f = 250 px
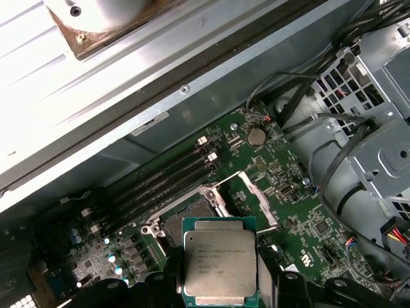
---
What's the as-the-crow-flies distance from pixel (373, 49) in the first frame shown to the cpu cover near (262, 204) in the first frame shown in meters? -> 0.169
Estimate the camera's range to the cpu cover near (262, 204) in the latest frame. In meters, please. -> 0.261
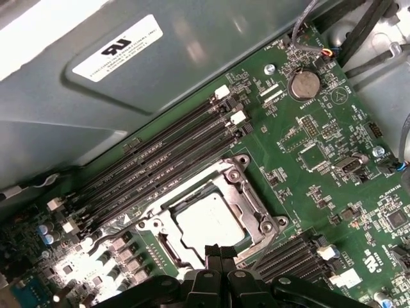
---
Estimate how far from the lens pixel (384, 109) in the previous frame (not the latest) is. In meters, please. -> 0.218
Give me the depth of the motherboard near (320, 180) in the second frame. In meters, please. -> 0.191
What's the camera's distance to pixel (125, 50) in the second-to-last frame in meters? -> 0.316
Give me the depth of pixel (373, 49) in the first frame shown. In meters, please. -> 0.210
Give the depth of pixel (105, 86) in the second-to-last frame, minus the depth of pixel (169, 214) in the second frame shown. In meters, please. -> 0.122
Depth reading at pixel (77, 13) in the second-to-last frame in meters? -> 0.294
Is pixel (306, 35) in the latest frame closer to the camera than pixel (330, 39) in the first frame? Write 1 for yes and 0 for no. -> 1
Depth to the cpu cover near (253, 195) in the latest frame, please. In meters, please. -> 0.189
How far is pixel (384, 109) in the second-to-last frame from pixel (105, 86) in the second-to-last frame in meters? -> 0.299
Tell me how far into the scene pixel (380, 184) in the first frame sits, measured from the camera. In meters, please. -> 0.201
